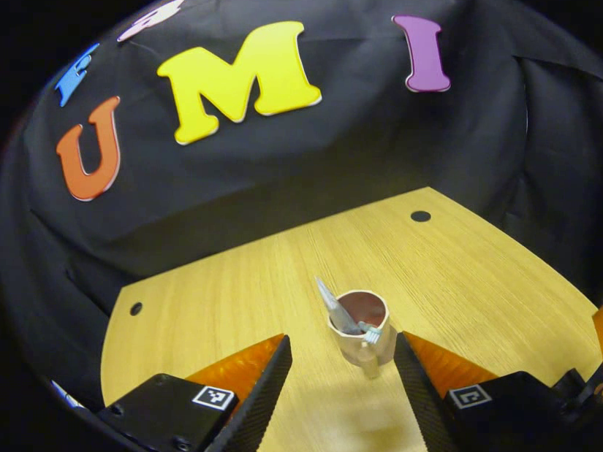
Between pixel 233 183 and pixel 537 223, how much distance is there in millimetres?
747

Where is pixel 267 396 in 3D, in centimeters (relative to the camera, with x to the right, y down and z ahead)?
(-2.1, 8.7, 8.0)

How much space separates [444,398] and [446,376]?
19mm

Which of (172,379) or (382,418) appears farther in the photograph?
(382,418)

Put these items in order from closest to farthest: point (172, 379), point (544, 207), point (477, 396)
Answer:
point (477, 396) → point (172, 379) → point (544, 207)

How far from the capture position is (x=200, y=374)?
80 mm

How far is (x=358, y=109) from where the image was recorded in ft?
1.387

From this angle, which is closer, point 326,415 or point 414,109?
point 326,415

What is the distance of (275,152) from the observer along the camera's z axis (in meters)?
0.455

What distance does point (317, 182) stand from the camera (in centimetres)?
49.0

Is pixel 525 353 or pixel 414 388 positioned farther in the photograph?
pixel 525 353

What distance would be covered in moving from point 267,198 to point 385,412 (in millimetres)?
488

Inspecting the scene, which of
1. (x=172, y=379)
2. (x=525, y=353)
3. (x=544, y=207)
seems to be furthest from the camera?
(x=544, y=207)

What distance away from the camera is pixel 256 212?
0.516m

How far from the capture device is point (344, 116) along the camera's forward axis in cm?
42.9

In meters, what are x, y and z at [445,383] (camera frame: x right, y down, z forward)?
(0.055, 0.073, 0.060)

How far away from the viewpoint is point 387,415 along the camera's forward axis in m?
0.188

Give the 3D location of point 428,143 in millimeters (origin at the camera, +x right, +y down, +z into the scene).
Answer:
(275, -221, 442)

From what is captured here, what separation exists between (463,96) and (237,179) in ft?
1.856

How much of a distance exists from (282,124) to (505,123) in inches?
20.45

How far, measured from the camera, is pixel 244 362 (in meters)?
0.098

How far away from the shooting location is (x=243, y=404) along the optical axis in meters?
0.062

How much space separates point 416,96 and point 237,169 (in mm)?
430
